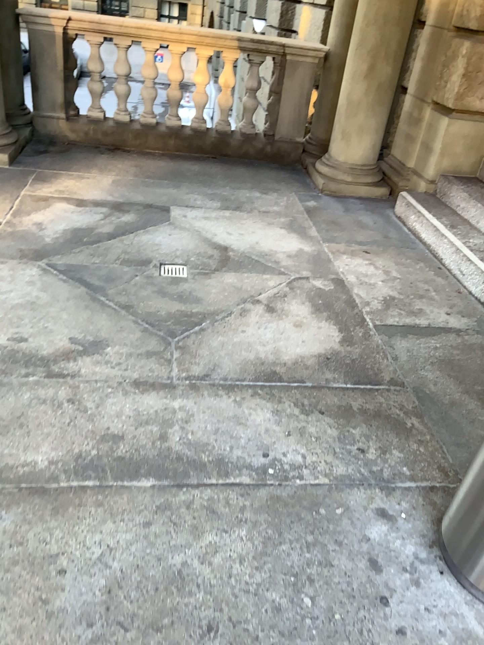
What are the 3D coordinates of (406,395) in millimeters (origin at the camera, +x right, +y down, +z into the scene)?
(678, 330, 2213)

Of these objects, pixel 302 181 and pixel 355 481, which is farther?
pixel 302 181

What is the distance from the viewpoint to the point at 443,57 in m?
3.85

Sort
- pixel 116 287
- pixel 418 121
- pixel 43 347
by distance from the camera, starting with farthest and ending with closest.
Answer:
pixel 418 121 → pixel 116 287 → pixel 43 347

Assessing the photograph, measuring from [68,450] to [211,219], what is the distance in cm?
226

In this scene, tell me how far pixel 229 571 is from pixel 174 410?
2.18ft

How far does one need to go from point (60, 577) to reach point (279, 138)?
4.27 m

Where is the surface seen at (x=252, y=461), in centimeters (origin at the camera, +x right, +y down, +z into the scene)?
(4, 49, 180)

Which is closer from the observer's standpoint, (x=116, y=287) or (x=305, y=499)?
(x=305, y=499)

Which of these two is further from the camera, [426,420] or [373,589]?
[426,420]

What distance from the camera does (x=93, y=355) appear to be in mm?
2186

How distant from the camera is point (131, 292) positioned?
2.67 metres

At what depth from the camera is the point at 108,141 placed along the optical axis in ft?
15.6

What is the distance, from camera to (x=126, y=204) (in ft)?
12.2

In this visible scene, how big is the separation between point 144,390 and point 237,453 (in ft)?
1.51

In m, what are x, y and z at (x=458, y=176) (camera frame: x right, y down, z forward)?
(1.65, -1.05, 4.07)

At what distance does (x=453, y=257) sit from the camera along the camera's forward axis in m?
3.33

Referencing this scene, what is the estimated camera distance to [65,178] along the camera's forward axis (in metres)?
4.00

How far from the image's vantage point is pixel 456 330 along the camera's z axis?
2.69 metres

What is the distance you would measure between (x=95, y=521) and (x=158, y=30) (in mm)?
4102

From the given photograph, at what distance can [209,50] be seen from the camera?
4.56 metres

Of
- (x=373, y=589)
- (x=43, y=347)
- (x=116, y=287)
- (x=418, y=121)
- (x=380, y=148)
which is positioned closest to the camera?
(x=373, y=589)

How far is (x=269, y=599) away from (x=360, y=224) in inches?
118
